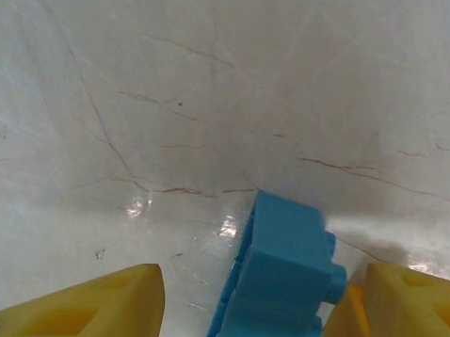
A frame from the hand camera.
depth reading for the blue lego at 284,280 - 3 inches
